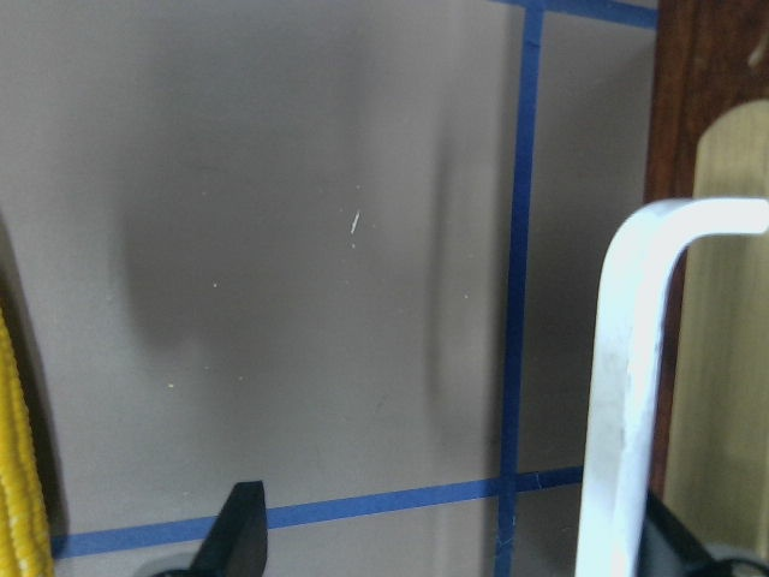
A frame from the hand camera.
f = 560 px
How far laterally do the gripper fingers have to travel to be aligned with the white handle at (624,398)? right: 46 mm
